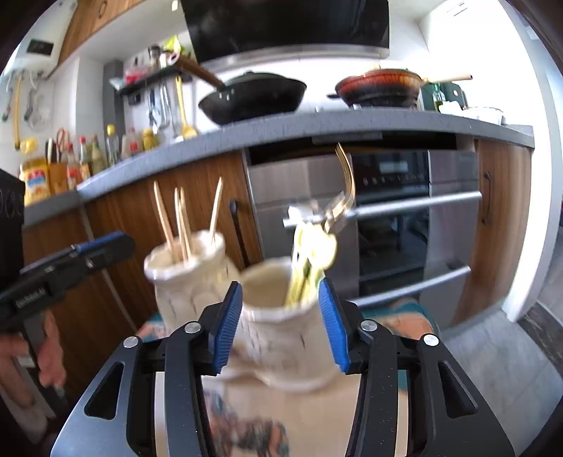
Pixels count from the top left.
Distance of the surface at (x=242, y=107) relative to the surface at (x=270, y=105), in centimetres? 7.9 centimetres
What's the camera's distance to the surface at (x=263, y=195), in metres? 0.405 metres
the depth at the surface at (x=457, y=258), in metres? 0.459 metres
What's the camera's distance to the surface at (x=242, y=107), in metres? 0.524 metres
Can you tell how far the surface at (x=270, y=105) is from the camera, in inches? 21.4 inches
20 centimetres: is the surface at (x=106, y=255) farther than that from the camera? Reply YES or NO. NO
